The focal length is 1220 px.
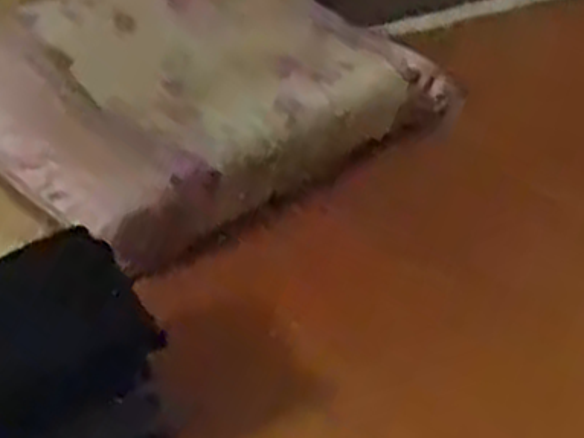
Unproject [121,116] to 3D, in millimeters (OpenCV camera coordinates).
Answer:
(-199, -119, 1415)

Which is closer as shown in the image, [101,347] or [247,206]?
[101,347]

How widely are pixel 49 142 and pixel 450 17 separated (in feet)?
2.660

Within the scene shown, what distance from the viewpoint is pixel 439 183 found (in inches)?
59.23

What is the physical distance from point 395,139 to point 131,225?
1.354 ft

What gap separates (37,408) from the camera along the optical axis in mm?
896

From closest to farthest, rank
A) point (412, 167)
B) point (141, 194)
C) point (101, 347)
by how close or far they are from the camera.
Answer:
1. point (101, 347)
2. point (141, 194)
3. point (412, 167)

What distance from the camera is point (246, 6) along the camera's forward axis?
5.227ft

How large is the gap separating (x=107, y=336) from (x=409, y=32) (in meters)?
1.016

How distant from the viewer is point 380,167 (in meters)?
1.514

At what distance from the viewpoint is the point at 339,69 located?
1.573 meters

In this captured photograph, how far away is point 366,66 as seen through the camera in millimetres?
1596

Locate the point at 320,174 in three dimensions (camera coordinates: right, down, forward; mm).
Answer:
(34, -53, 1456)

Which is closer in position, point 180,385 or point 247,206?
point 180,385

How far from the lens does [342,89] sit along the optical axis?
5.087 feet

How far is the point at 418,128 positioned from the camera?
159.5 cm

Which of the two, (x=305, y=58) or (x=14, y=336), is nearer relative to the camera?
(x=14, y=336)

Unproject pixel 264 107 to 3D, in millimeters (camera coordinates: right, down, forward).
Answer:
(-33, -134, 1473)

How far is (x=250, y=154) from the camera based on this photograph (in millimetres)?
1416

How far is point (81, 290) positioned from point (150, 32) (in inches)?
23.62

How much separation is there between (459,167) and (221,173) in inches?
13.10

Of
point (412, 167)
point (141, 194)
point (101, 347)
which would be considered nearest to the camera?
point (101, 347)

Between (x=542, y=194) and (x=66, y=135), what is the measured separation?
0.580m
